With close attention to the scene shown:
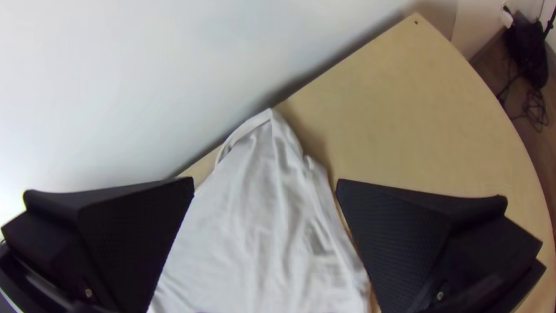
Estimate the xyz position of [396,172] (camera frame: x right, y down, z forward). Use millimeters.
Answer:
(165, 26, 290)

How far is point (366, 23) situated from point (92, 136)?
1.799 ft

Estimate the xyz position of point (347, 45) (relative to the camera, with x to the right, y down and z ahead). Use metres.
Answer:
(0.137, -0.207, 0.389)

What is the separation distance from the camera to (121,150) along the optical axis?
0.379 meters

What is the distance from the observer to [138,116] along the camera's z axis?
331mm

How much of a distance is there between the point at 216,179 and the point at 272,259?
186mm

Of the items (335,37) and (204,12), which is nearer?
(204,12)

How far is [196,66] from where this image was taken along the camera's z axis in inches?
11.88

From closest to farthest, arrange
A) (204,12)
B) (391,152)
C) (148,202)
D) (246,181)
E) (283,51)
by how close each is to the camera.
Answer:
1. (148,202)
2. (204,12)
3. (391,152)
4. (283,51)
5. (246,181)

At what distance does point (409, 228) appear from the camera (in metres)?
0.060

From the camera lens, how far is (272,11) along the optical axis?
0.272 meters

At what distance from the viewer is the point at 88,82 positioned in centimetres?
22.8

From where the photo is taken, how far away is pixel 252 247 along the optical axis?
371 mm

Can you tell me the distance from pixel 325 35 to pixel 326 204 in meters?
0.276

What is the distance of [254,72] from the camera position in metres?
0.363

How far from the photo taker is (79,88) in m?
0.225

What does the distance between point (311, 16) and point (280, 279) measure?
41.8cm

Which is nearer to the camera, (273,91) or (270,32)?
(270,32)

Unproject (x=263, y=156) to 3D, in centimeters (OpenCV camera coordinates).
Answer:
(-2.5, 0.1, 39.5)

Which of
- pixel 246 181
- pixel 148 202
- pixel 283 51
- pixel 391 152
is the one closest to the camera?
pixel 148 202

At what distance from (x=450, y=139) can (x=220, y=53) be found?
35.5 centimetres

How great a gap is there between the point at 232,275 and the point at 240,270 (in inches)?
0.91

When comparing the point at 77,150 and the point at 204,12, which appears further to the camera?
the point at 77,150
